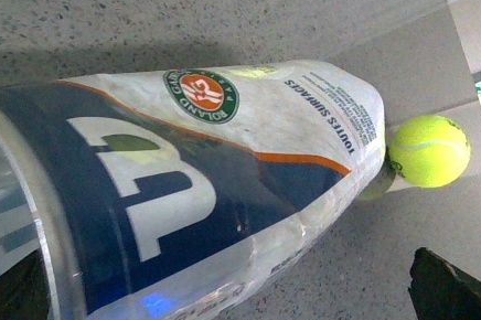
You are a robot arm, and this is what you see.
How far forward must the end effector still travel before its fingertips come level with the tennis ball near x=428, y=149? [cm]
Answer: 26.7 cm.
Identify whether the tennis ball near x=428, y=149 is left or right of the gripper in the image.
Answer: Right.
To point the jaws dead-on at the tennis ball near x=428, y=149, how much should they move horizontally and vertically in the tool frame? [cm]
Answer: 20.4 cm to the right, then 10.3 cm down.
